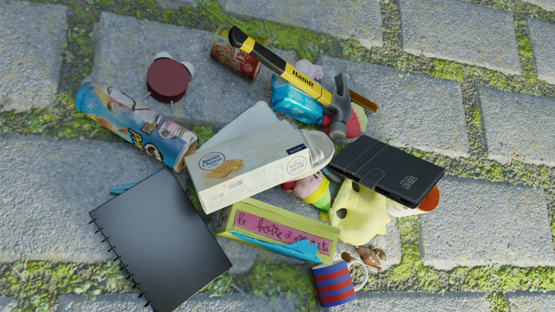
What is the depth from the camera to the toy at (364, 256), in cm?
87.4
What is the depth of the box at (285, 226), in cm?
78.0
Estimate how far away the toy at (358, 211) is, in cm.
88.1
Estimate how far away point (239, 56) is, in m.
0.826
